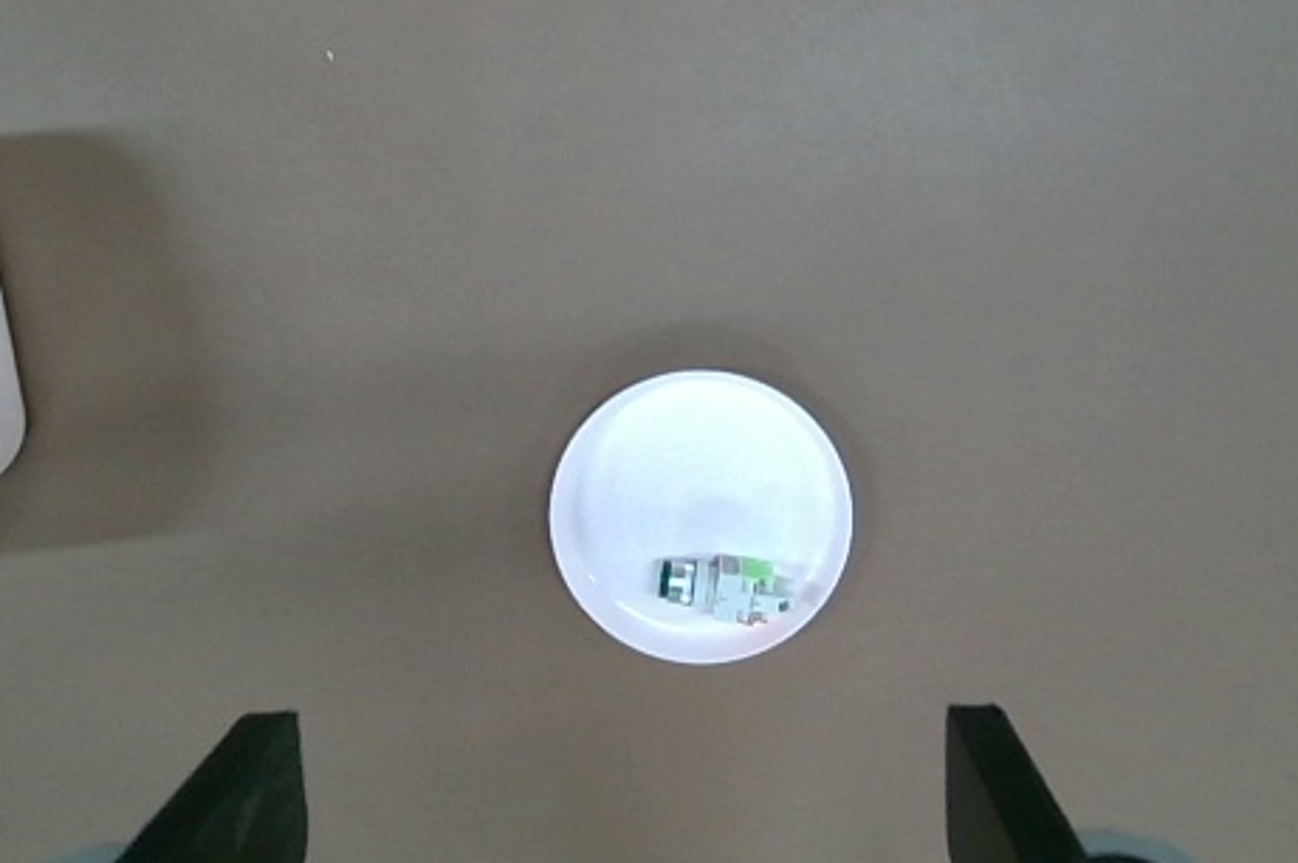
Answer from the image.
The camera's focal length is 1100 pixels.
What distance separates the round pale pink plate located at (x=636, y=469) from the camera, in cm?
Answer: I'd estimate 67.3 cm.
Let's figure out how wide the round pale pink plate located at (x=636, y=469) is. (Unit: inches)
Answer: Around 7.2 in, I'd say.
